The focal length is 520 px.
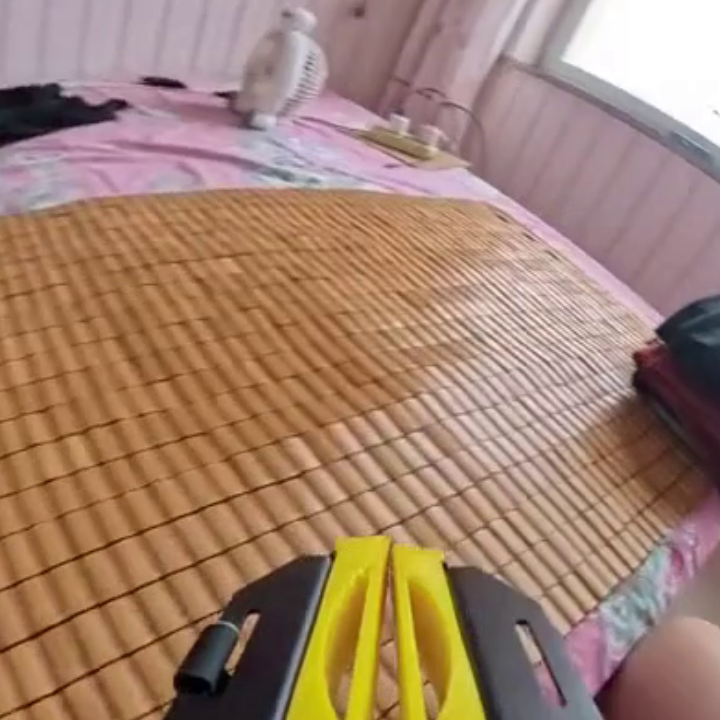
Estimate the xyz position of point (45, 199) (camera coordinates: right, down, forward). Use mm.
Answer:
(-594, -347, 915)

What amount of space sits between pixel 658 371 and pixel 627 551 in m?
0.404

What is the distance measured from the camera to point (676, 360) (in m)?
0.829

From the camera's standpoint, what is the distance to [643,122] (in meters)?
2.031

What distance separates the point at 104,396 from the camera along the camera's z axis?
1.814ft

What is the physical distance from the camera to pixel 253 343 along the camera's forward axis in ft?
2.292

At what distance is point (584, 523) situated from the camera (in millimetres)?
607

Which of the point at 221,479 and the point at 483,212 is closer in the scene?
the point at 221,479

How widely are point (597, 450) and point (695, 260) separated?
159.3cm

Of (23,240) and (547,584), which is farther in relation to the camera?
(23,240)

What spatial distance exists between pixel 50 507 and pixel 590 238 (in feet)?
7.662

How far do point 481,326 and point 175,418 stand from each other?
579 millimetres

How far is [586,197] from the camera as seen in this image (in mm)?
2228

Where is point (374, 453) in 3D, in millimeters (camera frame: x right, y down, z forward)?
(17, 107, 594)

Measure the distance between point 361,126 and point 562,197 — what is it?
98.6 centimetres

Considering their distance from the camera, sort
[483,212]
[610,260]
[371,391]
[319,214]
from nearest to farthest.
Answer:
[371,391]
[319,214]
[483,212]
[610,260]

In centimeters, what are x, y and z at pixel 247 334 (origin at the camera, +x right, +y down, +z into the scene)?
(-15.1, -3.9, 71.2)

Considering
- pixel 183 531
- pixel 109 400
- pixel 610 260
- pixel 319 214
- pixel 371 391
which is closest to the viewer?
pixel 183 531

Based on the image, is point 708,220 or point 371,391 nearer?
point 371,391

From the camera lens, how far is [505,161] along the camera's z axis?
2.525m

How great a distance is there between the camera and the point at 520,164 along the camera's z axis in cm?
247.0

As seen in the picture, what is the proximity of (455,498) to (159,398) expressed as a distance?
358 mm

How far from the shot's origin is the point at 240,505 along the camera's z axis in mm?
482
